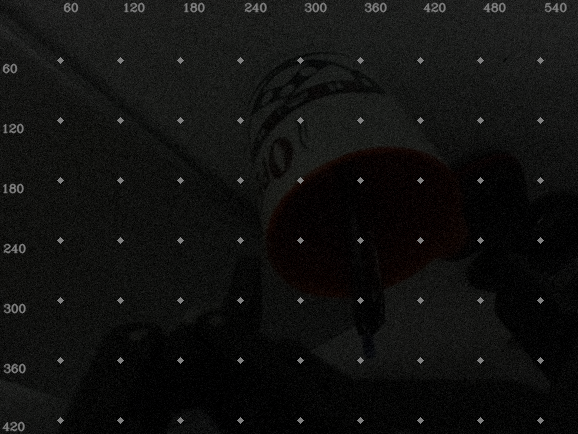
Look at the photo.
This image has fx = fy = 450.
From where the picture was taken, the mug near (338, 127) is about 6.7 inches away.
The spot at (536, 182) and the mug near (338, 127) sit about 8.7 inches from each other.
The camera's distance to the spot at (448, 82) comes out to 10.1 inches.
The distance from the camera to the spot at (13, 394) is 15.3 inches.
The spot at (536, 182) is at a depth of 12.7 inches.
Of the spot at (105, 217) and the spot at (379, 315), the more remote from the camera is the spot at (105, 217).
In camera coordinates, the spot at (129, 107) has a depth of 9.3 inches.
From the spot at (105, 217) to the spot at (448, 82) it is 8.3 inches.
